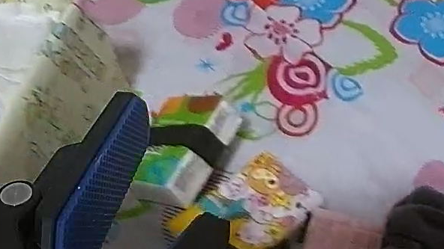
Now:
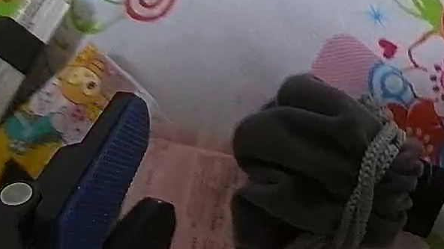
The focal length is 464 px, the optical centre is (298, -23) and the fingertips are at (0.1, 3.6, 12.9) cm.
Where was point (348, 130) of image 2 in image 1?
out of view
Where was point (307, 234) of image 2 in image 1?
out of view
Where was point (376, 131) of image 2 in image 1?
out of view
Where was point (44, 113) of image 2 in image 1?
[235, 198]
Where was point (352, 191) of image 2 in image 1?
out of view
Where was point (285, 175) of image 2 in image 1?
[416, 243]
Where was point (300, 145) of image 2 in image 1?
[426, 227]
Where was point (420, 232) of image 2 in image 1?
out of view
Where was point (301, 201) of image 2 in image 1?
out of view
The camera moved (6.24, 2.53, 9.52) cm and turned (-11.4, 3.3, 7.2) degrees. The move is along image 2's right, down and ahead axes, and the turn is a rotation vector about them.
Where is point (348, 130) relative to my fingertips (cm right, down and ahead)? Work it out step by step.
Match in image 1: out of view, so can't triangulate
Estimated depth ≈ 12.3 cm
Right of the camera ≈ 1.4 cm
Down from the camera ≈ 4.2 cm
From the fingertips = (right, down, depth) - fingertips = (1.4, 4.2, 12.3) - (0.1, 3.6, 12.9) = (1.3, 0.6, -0.6) cm
Between the fingers? yes
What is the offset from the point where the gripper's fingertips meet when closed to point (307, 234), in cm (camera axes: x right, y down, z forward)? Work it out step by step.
Match in image 1: out of view, so can't triangulate
Estimated depth ≈ 12.3 cm
Right of the camera ≈ 0.3 cm
Down from the camera ≈ 7.7 cm
From the fingertips = (right, down, depth) - fingertips = (0.3, 7.7, 12.3) - (0.1, 3.6, 12.9) = (0.2, 4.1, -0.6) cm
Between the fingers? no
